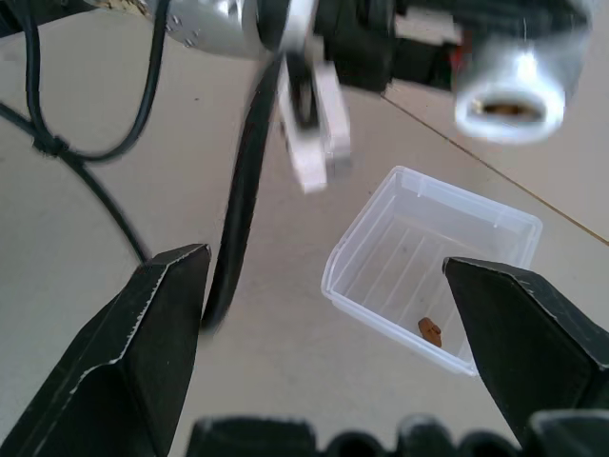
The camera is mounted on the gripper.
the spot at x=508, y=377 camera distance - 7.6 centimeters
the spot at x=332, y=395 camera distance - 22.0 centimeters
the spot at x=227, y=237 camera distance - 10.2 centimeters
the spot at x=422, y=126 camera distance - 36.7 centimeters
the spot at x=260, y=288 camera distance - 26.4 centimeters
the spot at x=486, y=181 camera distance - 32.1 centimeters
